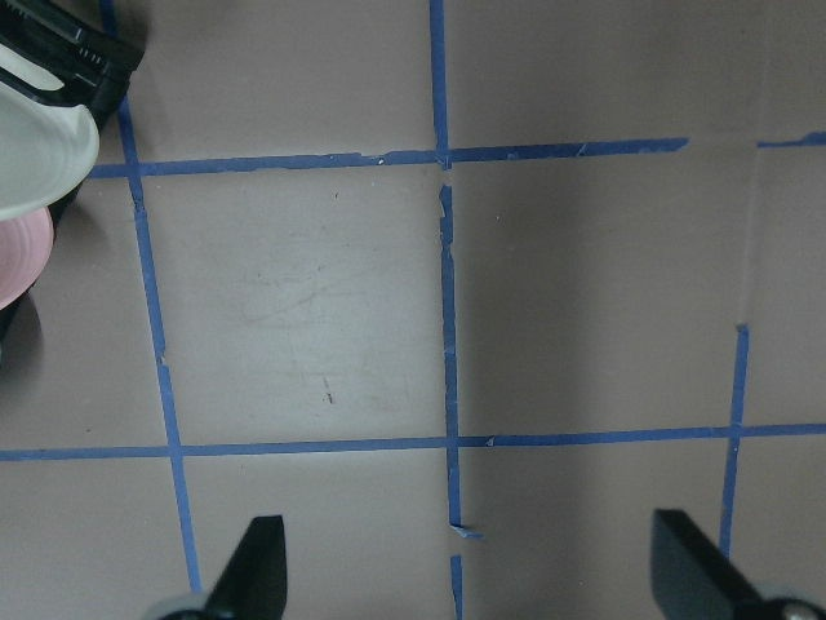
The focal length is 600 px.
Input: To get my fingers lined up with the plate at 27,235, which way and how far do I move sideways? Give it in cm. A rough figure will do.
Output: 29 cm left
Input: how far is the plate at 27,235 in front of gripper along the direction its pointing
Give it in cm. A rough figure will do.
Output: roughly 27 cm
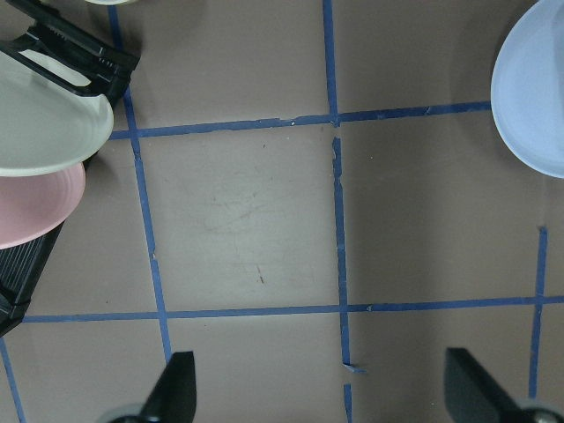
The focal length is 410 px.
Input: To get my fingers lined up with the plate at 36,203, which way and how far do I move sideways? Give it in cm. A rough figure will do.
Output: 28 cm left
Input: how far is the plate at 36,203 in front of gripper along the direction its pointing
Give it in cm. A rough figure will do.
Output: roughly 28 cm
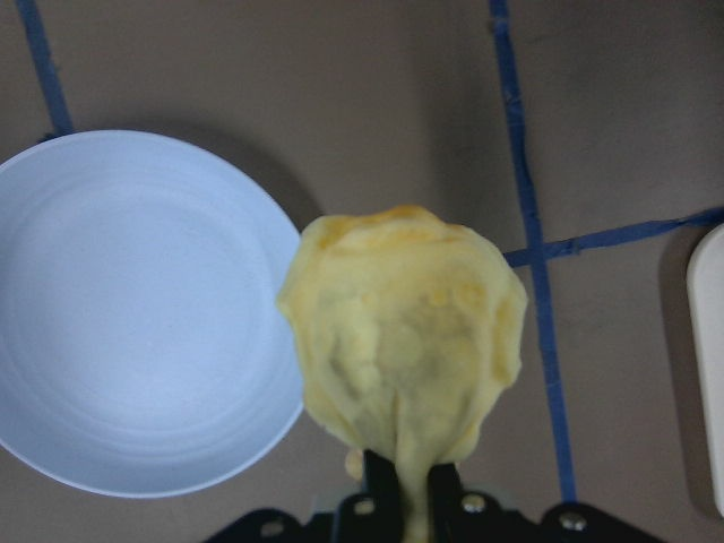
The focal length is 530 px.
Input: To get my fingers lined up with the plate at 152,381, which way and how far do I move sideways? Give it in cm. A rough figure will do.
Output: 13 cm left
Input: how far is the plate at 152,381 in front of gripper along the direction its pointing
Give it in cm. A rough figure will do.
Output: roughly 13 cm
